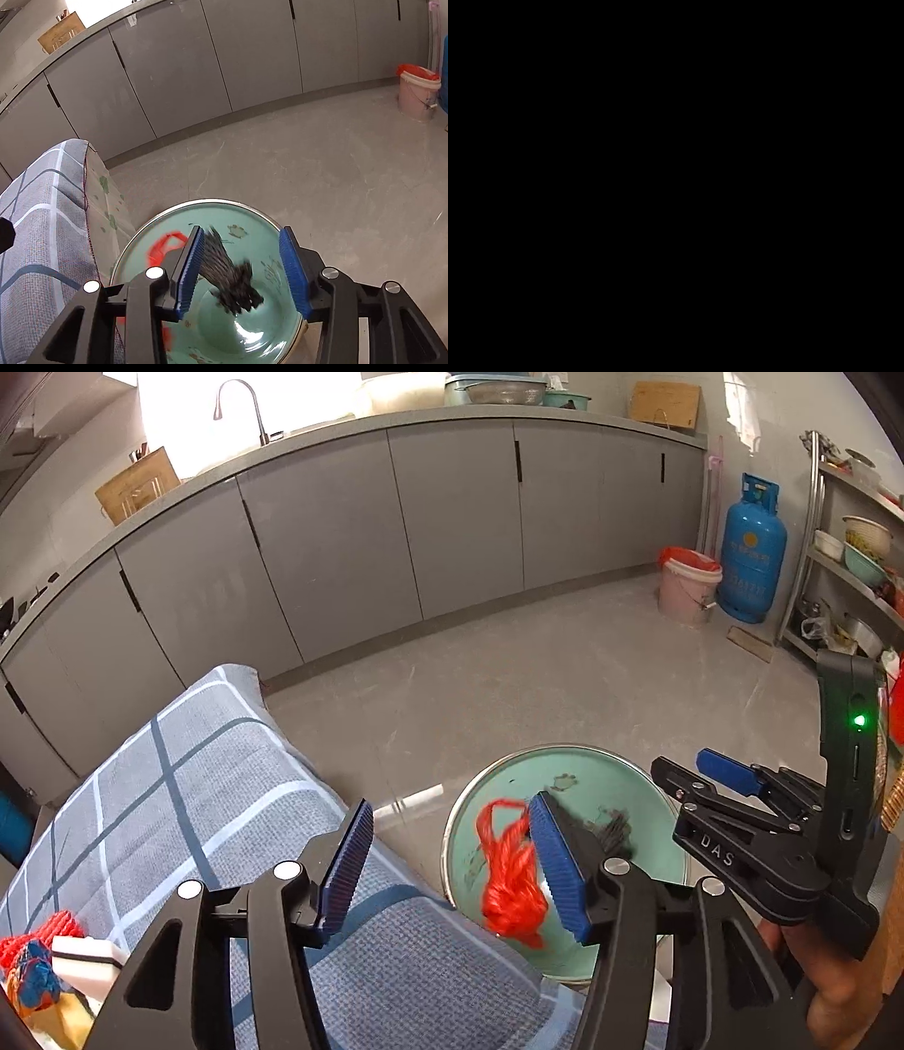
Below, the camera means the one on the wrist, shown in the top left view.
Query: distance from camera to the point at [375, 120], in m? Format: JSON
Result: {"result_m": 0.883}
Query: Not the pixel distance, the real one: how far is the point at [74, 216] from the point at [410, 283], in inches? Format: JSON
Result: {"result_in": 30.1}
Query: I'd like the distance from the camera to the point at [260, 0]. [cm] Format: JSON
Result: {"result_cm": 72.1}
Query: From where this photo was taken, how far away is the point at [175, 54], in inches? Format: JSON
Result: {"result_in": 33.5}
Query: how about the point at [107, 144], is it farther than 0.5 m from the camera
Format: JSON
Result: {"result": true}
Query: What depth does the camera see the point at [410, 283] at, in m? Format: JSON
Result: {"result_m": 0.383}
